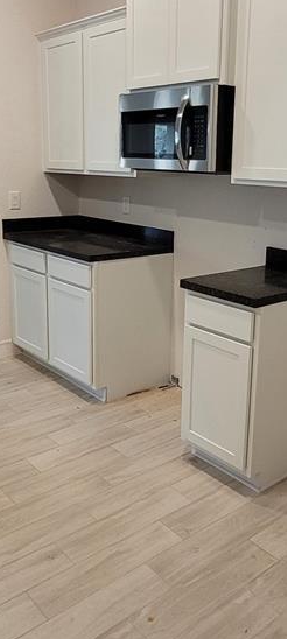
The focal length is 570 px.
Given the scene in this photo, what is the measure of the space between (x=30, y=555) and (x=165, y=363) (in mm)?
1679

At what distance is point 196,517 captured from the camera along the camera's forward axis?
2.37m

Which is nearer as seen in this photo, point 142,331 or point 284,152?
point 284,152

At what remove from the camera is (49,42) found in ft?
12.3

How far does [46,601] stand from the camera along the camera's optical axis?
6.46 feet

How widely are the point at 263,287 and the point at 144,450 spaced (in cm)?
104

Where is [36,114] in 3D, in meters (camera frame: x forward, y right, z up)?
(3.98, -0.74, 1.45)

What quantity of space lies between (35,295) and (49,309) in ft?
0.67

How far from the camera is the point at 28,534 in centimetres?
230

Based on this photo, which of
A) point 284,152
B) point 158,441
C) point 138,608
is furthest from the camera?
point 158,441

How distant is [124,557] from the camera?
7.05 ft

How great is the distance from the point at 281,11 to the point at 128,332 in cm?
189

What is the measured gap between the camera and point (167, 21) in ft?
8.77

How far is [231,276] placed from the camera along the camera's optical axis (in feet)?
8.69

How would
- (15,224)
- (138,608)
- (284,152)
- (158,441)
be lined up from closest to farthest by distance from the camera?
(138,608) < (284,152) < (158,441) < (15,224)

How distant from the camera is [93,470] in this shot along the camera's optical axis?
107 inches

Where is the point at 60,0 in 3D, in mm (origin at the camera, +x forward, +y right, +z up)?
(3945, -585, 2264)

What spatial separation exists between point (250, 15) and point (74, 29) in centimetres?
153

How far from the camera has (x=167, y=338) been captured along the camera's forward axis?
3.62m

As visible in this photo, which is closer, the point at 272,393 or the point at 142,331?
the point at 272,393

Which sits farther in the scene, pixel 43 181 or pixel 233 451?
pixel 43 181

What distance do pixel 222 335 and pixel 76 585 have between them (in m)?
1.09

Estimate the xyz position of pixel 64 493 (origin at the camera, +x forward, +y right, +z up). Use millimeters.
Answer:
(2550, -331, -738)
